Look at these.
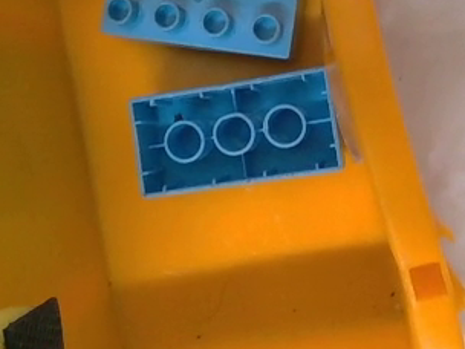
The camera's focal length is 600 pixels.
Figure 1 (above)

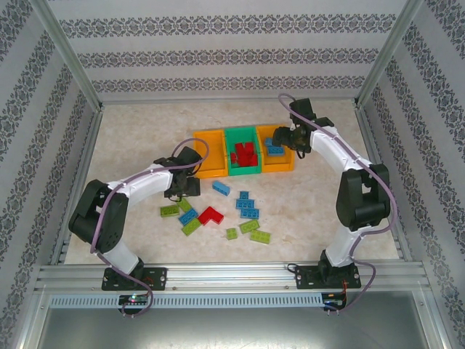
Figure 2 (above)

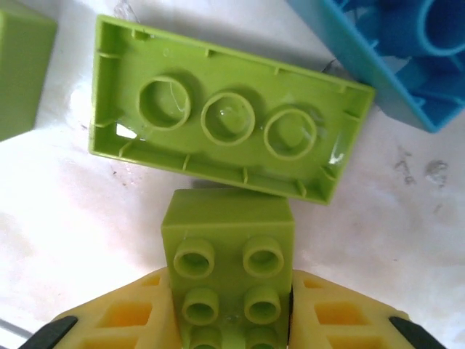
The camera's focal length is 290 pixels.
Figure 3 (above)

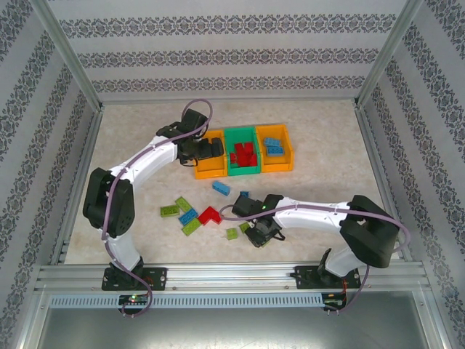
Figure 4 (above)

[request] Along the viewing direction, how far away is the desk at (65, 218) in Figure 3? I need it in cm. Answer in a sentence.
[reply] The camera is 9.4 cm from the desk at (65, 218) in Figure 3.
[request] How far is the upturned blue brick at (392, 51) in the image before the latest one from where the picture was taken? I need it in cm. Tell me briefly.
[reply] Roughly 6.6 cm.
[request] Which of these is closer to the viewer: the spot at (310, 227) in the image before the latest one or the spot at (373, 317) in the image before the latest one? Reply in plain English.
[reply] Looks like the spot at (373, 317) in the image before the latest one.
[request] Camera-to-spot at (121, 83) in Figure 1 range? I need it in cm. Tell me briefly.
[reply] 21.8 cm or so.
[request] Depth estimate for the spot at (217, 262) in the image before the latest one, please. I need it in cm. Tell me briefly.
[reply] About 7.2 cm.
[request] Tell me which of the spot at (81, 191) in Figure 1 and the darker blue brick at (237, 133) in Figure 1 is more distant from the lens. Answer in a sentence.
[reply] The spot at (81, 191) in Figure 1 is deeper.
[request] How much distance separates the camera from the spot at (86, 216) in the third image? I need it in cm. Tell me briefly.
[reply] Somewhere near 9.4 cm.
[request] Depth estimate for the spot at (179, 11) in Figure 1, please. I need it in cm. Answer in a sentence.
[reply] That's 18.6 cm.
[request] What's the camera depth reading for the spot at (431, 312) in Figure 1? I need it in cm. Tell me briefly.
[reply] Looks like 12.5 cm.
